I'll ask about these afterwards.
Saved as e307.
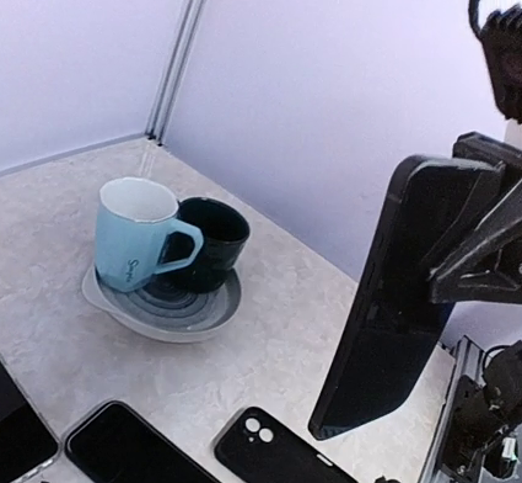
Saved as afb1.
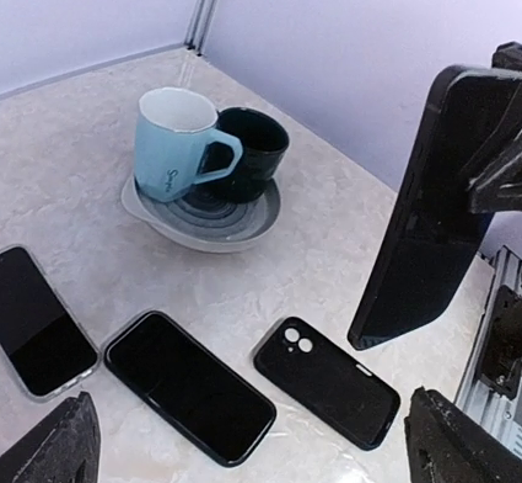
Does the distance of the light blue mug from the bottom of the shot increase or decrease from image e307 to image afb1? Increase.
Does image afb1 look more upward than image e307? No.
